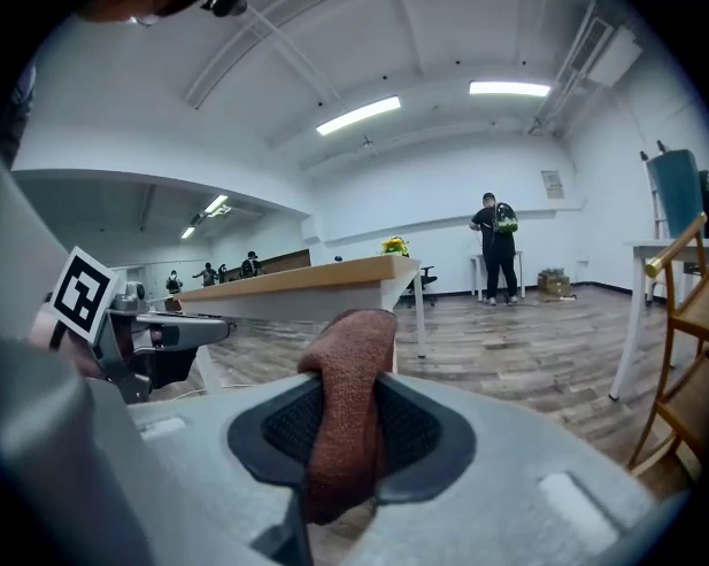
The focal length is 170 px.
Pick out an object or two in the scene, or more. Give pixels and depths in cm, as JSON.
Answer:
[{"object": "person", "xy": [496, 247], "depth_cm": 194.8}]

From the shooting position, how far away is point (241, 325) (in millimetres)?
2809

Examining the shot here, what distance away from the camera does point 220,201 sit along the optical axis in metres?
3.220

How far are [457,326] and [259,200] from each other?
335.5 centimetres

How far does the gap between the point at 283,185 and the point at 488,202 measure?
3442 mm

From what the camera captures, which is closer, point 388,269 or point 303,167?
point 388,269

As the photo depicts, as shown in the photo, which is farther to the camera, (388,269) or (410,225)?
(410,225)

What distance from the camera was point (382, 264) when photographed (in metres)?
0.163

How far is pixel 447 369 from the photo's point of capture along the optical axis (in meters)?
1.021

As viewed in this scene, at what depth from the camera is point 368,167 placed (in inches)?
124.21

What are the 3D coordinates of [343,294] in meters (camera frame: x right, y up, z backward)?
(-0.014, -0.014, -0.205)

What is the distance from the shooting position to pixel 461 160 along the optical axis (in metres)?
2.484

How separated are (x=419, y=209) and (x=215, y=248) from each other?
722.3cm

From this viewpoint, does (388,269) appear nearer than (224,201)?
Yes

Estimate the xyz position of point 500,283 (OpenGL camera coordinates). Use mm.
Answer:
(2688, 11, -2644)

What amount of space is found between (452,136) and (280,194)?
11.149 ft

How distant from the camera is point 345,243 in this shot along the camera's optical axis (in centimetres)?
371.0

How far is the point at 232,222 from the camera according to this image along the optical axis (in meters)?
5.045
